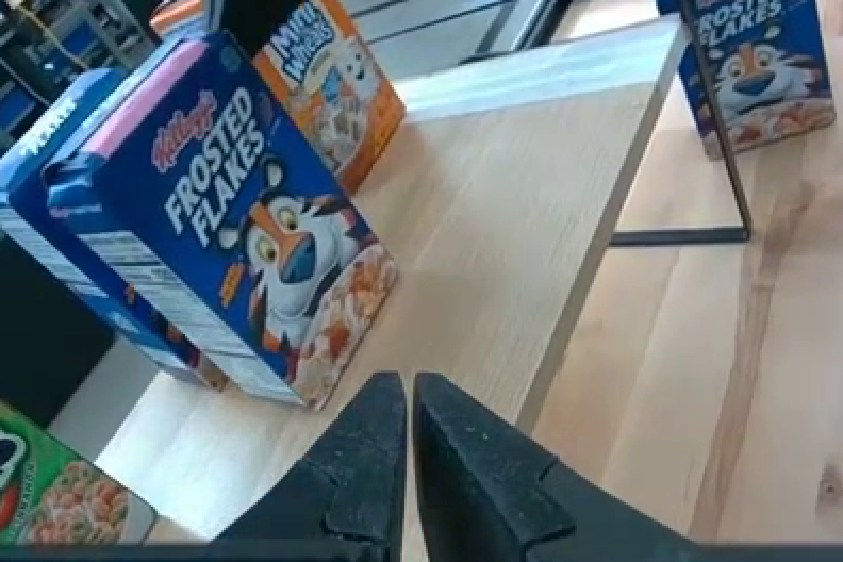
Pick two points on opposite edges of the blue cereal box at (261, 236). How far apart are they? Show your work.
Physical span ≈ 12.4 cm
Edges: (115, 102), (365, 332)
Apparent span = √((365 − 115)² + (332 − 102)²) = 340 px
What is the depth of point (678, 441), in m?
0.330
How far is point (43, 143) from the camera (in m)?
0.247
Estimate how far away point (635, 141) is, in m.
0.268
